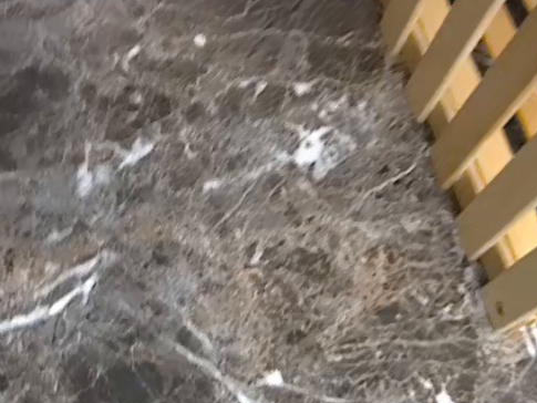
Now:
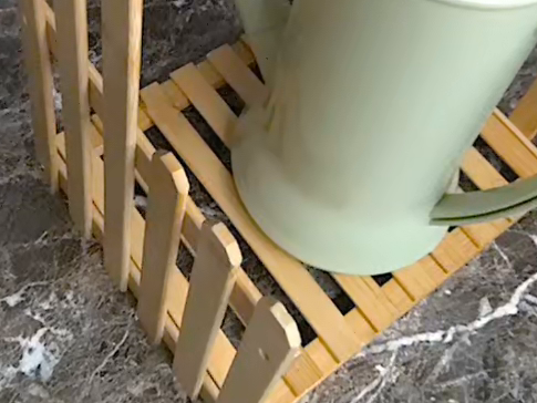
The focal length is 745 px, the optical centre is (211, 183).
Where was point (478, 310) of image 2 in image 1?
out of view
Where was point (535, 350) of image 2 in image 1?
out of view
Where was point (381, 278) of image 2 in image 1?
out of view
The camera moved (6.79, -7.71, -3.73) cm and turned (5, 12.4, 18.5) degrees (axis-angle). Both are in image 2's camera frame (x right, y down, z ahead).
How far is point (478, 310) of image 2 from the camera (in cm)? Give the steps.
Same point in image 1: out of view, so can't triangulate
Depth by eye ≈ 47.3 cm
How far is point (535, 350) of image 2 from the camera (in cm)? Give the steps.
Same point in image 1: out of view, so can't triangulate
Depth by eye ≈ 46.3 cm
